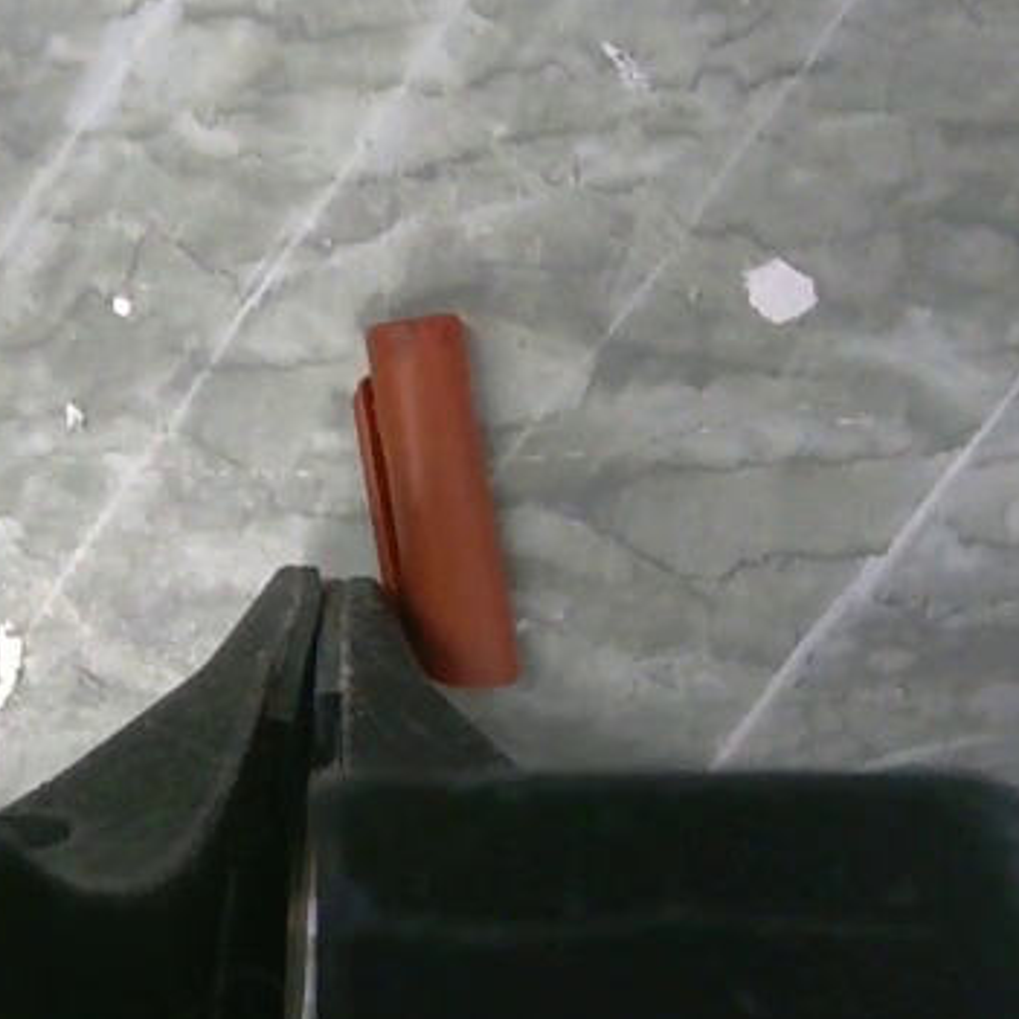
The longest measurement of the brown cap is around 4 cm.
